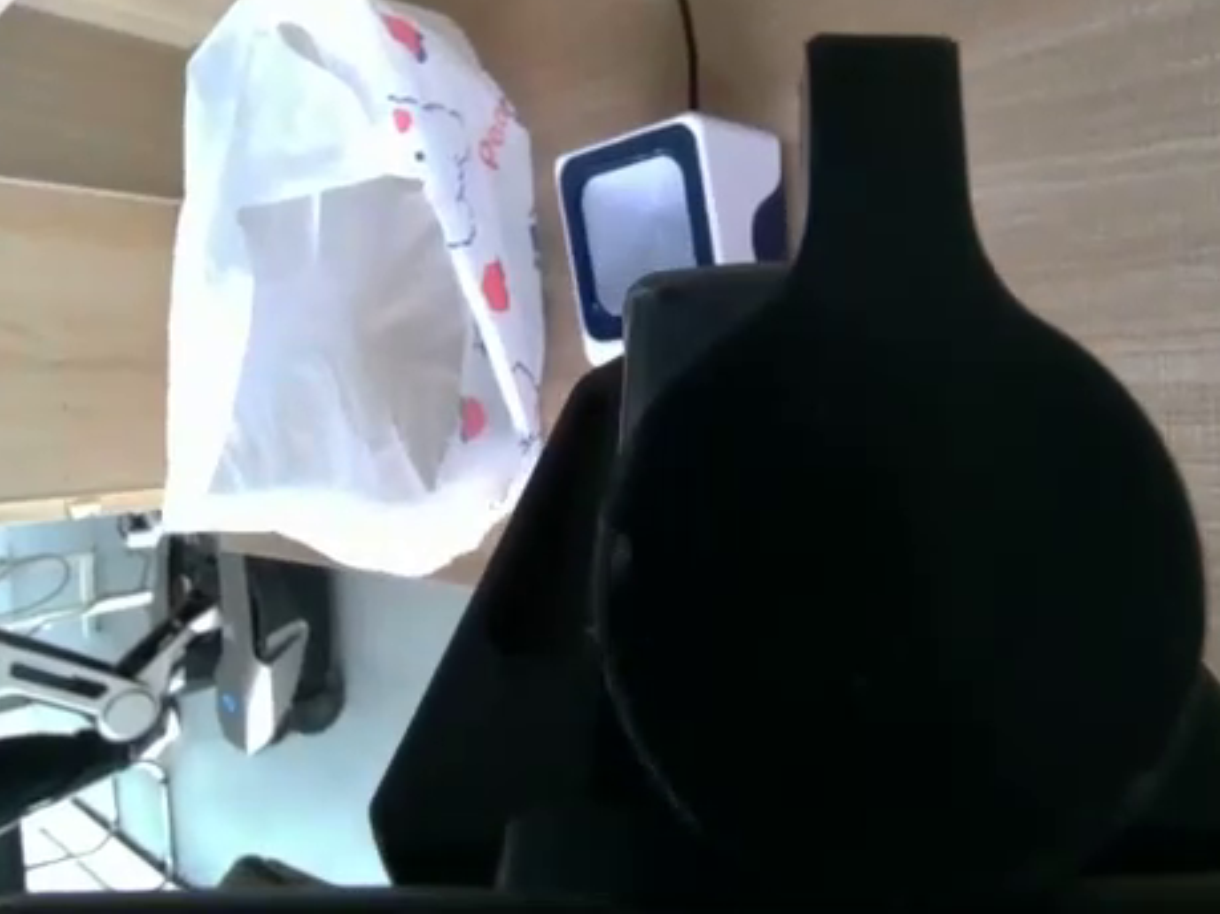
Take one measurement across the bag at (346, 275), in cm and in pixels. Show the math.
Physical span ≈ 20.2 cm
Edge pixels: (173, 267), (536, 285)
Apparent span = √((536 - 173)² + (285 - 267)²) = 363 px
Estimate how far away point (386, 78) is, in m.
0.430
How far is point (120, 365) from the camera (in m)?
0.794
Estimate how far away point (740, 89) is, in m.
0.440
